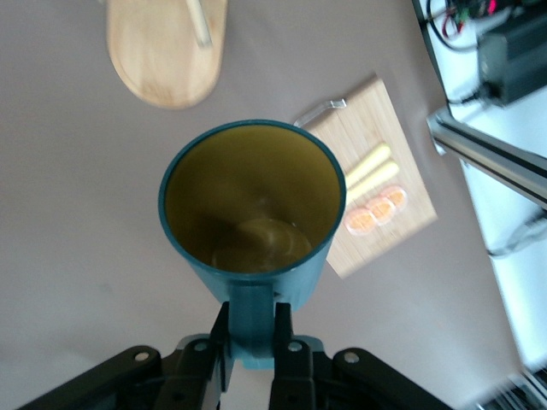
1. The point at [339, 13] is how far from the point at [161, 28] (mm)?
242
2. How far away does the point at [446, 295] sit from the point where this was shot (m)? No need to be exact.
0.88
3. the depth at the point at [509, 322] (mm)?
1040
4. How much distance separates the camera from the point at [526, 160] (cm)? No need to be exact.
43
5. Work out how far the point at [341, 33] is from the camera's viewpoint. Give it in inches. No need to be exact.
19
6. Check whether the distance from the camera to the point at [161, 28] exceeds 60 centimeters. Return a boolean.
false
